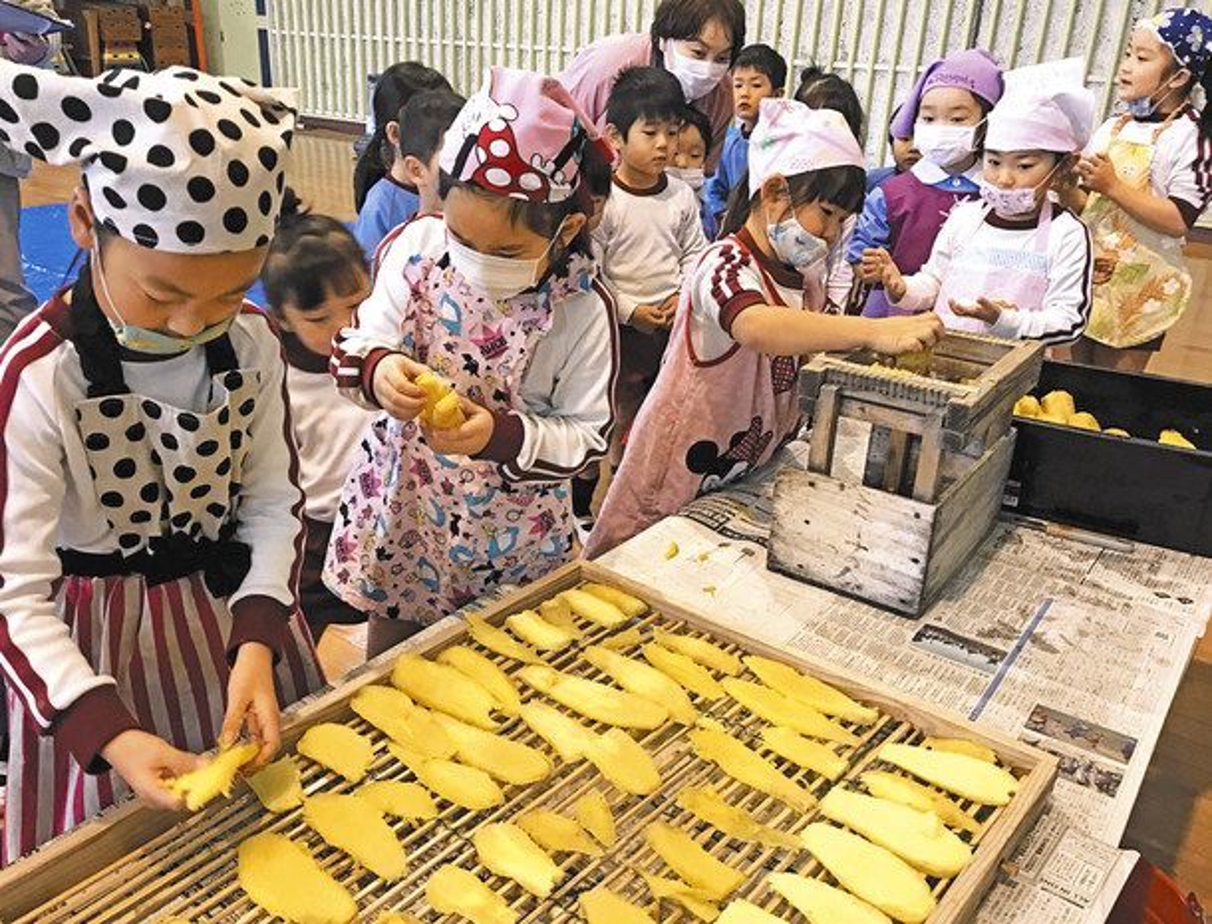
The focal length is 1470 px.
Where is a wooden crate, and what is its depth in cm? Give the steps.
Location: (883, 533)
Opposite edges: (769, 549), (996, 517)
Apparent span = √((996 - 769)² + (549 - 517)²) = 229 px
Real span ≈ 27.0 cm
Depth = focal length · real span / apparent span = 1470 · 27.0 / 229 = 173.3 cm
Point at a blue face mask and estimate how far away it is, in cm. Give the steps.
Location: (148, 334)
Opposite edges: (94, 277), (207, 342)
Apparent span = √((207 - 94)² + (342 - 277)²) = 130 px
Real span ≈ 11.6 cm
Depth = focal length · real span / apparent span = 1470 · 11.6 / 130 = 131.2 cm
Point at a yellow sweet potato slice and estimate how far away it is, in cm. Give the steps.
Location: (901, 831)
Opposite edges: (825, 795), (968, 863)
Apparent span = √((968 - 825)² + (863 - 795)²) = 158 px
Real span ≈ 14.4 cm
Depth = focal length · real span / apparent span = 1470 · 14.4 / 158 = 134.0 cm
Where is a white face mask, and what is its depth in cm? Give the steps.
Location: (497, 269)
Opposite edges: (452, 265), (537, 271)
Apparent span = √((537 - 452)² + (271 - 265)²) = 85 px
Real span ≈ 9.6 cm
Depth = focal length · real span / apparent span = 1470 · 9.6 / 85 = 166.0 cm
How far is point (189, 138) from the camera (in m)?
1.22
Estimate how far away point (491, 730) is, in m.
1.44
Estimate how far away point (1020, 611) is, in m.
1.75
